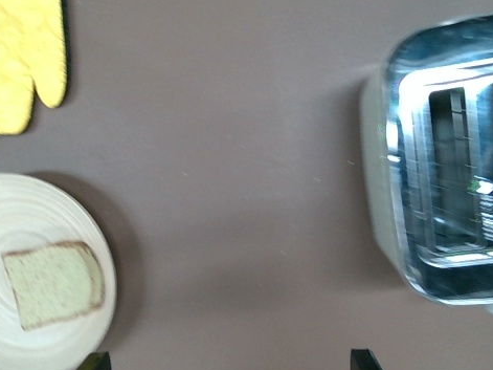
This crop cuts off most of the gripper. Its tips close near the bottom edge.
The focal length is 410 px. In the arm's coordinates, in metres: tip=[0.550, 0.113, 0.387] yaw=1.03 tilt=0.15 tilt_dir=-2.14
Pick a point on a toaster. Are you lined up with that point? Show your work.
Toaster: pixel (482, 156)
Spot straight below the gripper: (289, 222)
Offset right in the image ≈ 0.175 m
Offset up in the image ≈ 0.081 m
Image right, in the arm's axes = (cos(yaw), sin(yaw)) = (cos(1.03), sin(1.03)) = (0.515, 0.857)
Image up, in the arm's axes = (-sin(yaw), cos(yaw)) = (-0.857, 0.515)
Move = offset right * image right + offset up * image up = 0.175 * (0.515, 0.857) + 0.081 * (-0.857, 0.515) = (0.021, 0.192) m
Target = tip + move = (0.550, 0.113) + (0.021, 0.192) = (0.571, 0.305) m
Distance to move = sqrt(0.021^2 + 0.192^2) = 0.193 m
Lined up (within 0.02 m)? 0.193 >= 0.02, so no
